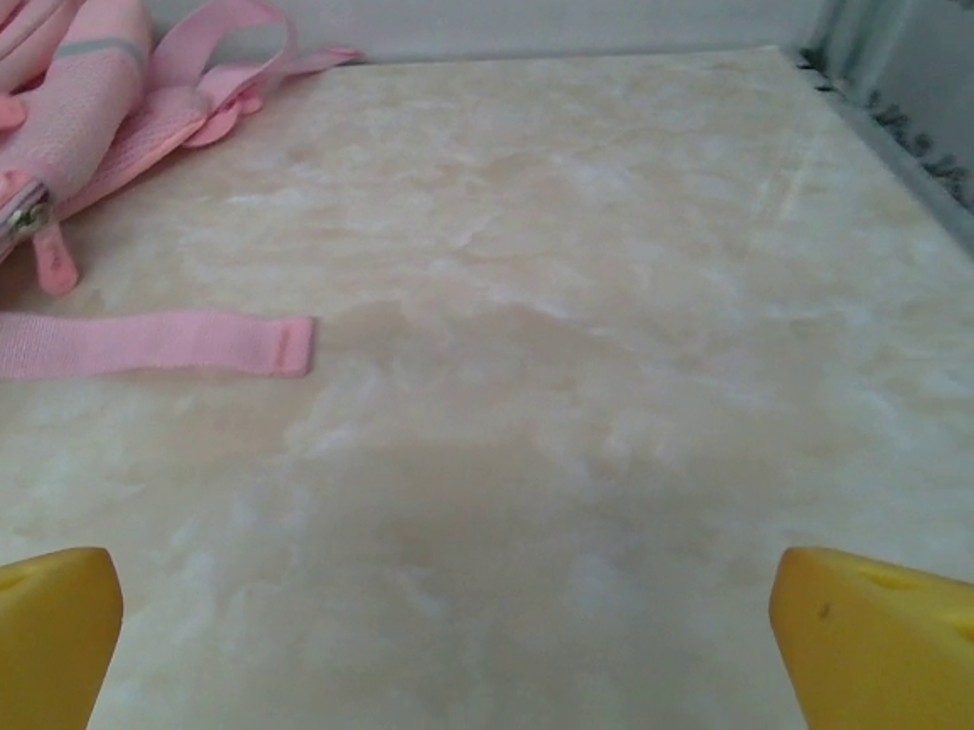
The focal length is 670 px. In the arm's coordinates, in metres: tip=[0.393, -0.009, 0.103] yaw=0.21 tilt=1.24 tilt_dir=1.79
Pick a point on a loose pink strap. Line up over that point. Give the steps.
Loose pink strap: at (125, 343)
Going straight down, the gripper lands: below the image
Offset right in the image ≈ -0.121 m
Offset up in the image ≈ 0.129 m
Image right, in the arm's axes = (cos(yaw), sin(yaw)) = (cos(0.21), sin(0.21)) = (0.978, 0.208)
Image up, in the arm's axes = (-sin(yaw), cos(yaw)) = (-0.208, 0.978)
Move = offset right × image right + offset up × image up = -0.121 × (0.978, 0.208) + 0.129 × (-0.208, 0.978) = (-0.145, 0.101) m
Goal = tip + move = (0.393, -0.009) + (-0.145, 0.101) = (0.248, 0.092) m
Distance to move = √((-0.145)² + 0.101²) = 0.177 m
Lined up before the move (within 0.02 m)? 0.177 ≥ 0.02, so no
